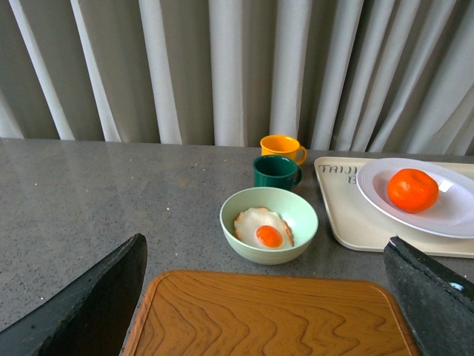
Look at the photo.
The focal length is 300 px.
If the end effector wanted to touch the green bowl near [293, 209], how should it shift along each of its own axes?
right: 0.077 m, down: 0.187 m and forward: 0.285 m
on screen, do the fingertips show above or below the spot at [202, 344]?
above
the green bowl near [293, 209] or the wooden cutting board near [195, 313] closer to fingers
wooden cutting board
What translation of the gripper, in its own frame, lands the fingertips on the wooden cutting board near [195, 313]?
left: 0.054 m, down: 0.217 m and forward: 0.131 m
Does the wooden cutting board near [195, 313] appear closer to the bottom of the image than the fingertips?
yes
